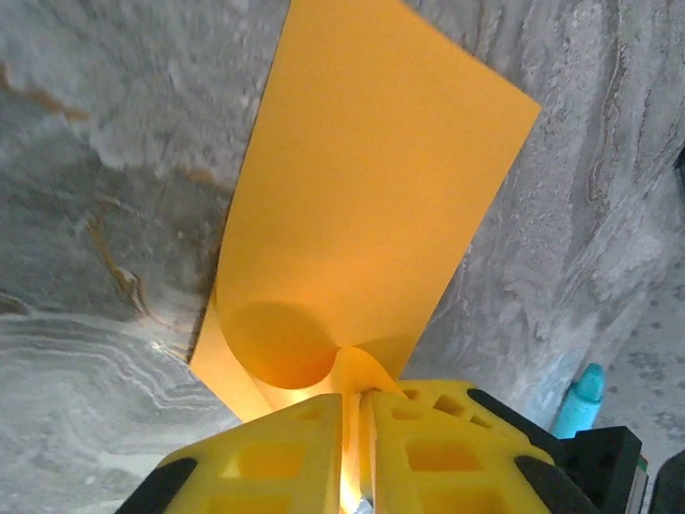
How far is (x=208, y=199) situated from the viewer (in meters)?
0.088

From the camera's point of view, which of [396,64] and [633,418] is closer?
[396,64]

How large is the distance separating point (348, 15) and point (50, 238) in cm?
7.3

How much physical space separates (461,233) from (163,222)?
109 millimetres

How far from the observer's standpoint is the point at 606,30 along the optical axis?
0.161m

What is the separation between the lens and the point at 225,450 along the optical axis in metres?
0.065

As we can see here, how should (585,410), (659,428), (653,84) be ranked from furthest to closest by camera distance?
(659,428) → (585,410) → (653,84)

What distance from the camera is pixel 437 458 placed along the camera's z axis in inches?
2.79

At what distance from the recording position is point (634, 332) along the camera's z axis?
617mm

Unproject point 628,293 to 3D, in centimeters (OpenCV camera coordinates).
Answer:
(29.3, 3.8, 43.4)

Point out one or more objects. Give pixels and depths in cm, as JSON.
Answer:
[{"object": "paper", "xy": [375, 193], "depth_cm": 11.9}]

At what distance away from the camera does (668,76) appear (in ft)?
0.741

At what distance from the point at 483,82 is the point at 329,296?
80 mm

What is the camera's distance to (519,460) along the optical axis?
0.200 ft

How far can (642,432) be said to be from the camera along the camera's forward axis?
59.0 centimetres

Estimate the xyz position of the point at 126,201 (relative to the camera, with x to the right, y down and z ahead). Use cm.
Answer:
(-4.1, -1.0, 7.8)

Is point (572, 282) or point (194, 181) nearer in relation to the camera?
point (194, 181)

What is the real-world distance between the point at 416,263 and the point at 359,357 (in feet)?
0.124
